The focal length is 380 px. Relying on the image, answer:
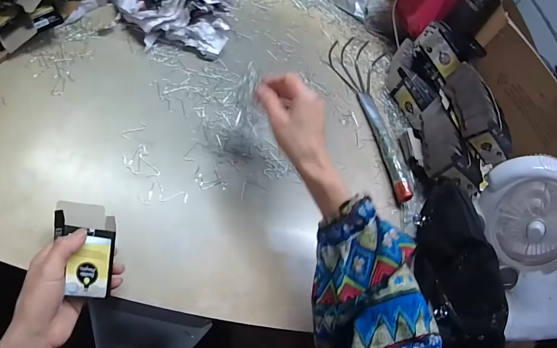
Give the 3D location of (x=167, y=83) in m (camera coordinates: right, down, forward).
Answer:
(-0.158, -0.132, 0.516)

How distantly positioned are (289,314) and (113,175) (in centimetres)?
28.0

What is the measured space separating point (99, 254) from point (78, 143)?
166 mm

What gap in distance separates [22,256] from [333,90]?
0.553 meters

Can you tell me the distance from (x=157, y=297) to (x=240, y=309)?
3.93 inches

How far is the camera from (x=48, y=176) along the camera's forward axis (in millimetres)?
384

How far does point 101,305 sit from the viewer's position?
0.375 meters

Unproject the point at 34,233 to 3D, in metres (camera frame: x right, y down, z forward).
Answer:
(-0.271, 0.073, 0.356)

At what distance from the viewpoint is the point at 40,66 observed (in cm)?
43.7

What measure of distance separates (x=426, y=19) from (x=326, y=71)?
0.256m

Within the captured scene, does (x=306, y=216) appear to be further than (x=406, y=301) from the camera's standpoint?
Yes

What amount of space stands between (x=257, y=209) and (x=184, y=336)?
0.611ft

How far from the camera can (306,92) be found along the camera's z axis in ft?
1.326

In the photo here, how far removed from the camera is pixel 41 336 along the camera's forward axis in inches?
10.53

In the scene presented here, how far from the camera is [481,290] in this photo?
0.503 metres

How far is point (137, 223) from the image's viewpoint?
0.416m

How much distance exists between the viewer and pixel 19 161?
0.377 metres

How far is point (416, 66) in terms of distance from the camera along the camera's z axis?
67.6 centimetres

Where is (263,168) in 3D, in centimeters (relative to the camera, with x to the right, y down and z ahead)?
(-2.1, -0.8, 52.1)
